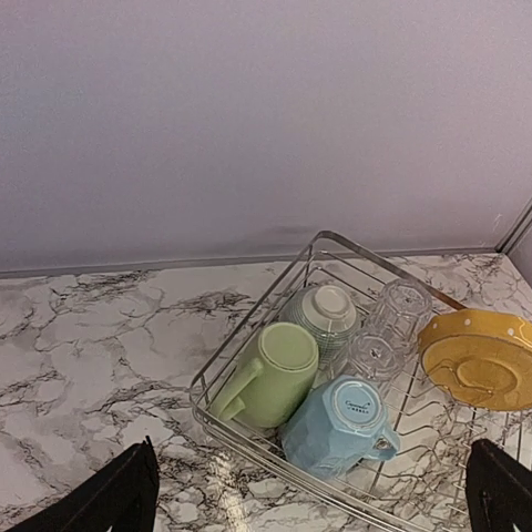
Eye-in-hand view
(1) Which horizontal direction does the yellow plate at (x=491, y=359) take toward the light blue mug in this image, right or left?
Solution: left
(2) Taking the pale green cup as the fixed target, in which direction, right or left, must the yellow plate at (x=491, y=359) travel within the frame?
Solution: left
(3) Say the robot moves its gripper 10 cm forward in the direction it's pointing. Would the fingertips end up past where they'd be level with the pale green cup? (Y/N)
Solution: N
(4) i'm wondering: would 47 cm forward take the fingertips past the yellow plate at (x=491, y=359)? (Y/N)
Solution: Y
